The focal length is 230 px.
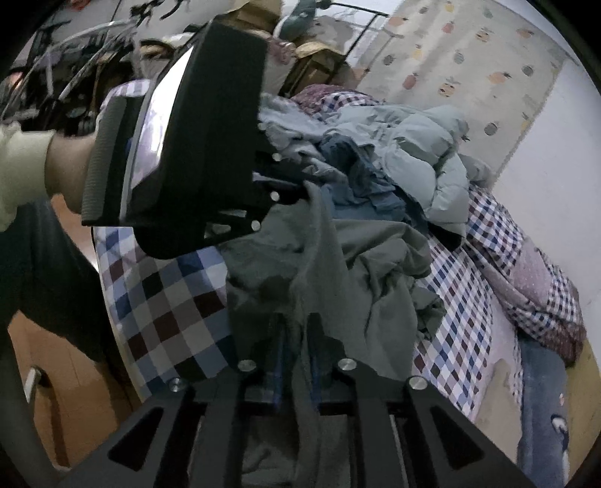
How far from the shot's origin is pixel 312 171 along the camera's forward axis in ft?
1.354

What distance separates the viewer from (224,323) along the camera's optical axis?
193mm

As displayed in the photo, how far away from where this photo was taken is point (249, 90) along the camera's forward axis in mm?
62

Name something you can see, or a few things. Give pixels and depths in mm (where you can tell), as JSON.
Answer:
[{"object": "checked bed sheet", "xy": [169, 300], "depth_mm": 197}, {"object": "cream sleeve", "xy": [23, 161]}, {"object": "garment", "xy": [357, 263], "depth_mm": 244}, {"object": "pale blue puffer jacket", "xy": [421, 158], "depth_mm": 546}]

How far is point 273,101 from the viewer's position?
1.797 feet

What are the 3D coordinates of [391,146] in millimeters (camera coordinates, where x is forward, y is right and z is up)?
(558, 268, 324)

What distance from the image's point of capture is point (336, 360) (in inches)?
3.29

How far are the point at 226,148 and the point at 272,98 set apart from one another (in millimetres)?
657

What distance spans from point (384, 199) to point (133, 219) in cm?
47.5

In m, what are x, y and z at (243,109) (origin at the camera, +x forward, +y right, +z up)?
(0.062, -0.017, 0.049)

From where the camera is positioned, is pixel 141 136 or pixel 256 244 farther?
pixel 256 244

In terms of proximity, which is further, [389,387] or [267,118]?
[267,118]

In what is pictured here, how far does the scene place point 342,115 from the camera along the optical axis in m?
0.787

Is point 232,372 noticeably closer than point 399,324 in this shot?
Yes

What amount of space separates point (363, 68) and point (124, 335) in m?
1.834

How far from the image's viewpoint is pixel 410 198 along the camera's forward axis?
1.661 ft

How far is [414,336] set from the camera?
0.214 meters

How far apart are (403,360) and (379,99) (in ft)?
5.153
